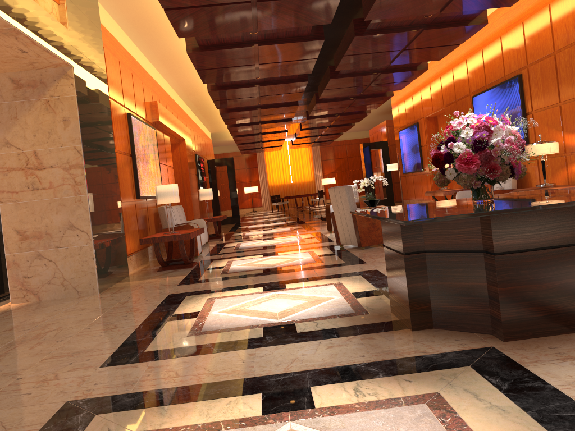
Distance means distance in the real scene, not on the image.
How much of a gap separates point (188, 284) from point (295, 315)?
2365 mm

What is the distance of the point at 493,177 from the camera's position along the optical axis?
323cm

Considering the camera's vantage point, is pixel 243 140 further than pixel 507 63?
Yes

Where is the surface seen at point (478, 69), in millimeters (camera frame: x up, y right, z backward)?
(2640, 4012, -10440)

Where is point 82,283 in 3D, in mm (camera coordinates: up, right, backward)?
(-1052, -2449, -5937)

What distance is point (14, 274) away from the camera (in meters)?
5.90

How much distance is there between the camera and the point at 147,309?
4.73 meters

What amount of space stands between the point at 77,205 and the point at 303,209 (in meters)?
19.4

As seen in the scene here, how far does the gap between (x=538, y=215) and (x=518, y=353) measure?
764 millimetres

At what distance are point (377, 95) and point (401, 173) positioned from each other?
4.12 meters

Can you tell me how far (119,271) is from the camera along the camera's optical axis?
684 centimetres

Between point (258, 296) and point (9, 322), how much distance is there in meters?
2.42

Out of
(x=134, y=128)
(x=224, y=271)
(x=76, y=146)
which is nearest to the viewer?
(x=76, y=146)

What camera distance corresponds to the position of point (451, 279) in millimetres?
3042

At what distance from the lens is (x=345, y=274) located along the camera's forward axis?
5439mm

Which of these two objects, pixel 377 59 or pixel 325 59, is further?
pixel 325 59

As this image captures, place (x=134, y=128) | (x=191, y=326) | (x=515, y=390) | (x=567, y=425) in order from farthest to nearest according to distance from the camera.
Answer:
(x=134, y=128) > (x=191, y=326) > (x=515, y=390) > (x=567, y=425)

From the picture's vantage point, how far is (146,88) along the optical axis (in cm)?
1014

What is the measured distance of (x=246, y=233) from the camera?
520 inches

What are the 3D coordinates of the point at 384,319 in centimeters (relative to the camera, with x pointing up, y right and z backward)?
(-87, 68, -349)

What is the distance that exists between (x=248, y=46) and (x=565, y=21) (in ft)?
15.7

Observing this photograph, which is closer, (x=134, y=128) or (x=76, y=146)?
(x=76, y=146)

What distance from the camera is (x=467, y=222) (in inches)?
116
